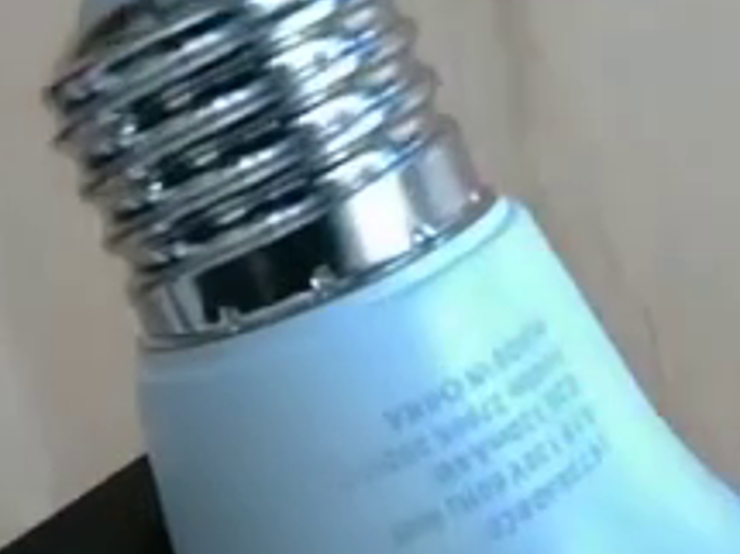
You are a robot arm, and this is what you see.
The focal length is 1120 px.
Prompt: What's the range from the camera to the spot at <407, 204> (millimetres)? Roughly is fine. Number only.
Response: 75

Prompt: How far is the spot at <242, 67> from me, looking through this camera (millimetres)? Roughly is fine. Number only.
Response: 75

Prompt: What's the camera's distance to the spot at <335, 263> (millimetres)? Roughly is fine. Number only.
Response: 74

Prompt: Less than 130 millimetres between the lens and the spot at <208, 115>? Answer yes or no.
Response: Yes.

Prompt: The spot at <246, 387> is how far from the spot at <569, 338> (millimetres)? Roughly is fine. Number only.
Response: 23

